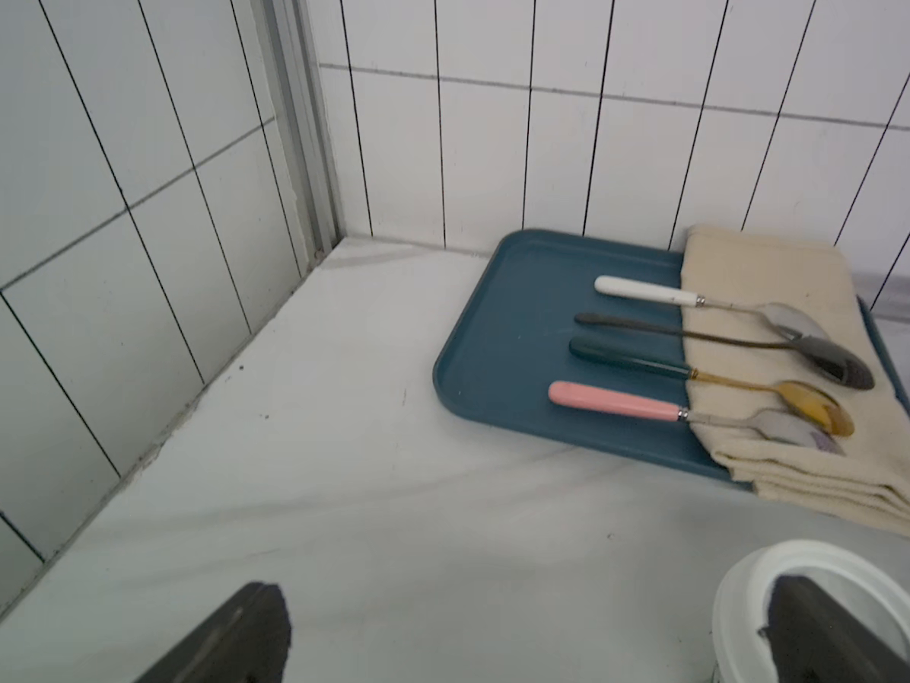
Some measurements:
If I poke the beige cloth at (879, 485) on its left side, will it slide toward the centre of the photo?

no

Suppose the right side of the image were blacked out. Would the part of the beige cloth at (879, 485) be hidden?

yes

